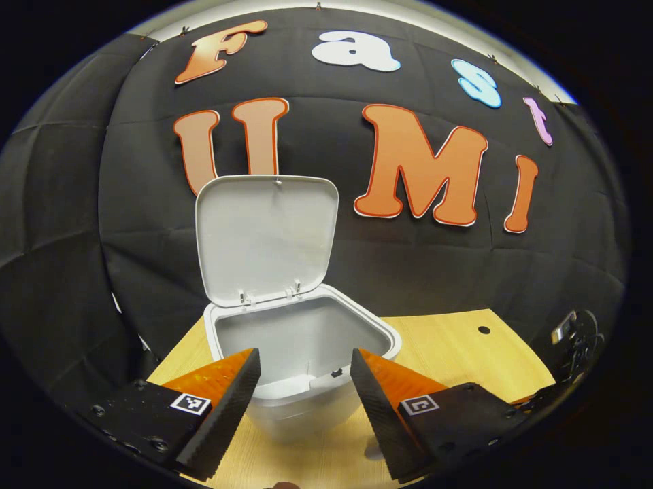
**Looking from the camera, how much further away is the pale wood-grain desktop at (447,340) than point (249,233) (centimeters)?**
29.5 cm

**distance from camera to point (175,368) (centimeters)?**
40.9 cm

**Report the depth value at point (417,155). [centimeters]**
47.4 cm

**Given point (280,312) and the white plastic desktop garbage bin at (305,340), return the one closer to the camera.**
Point (280,312)

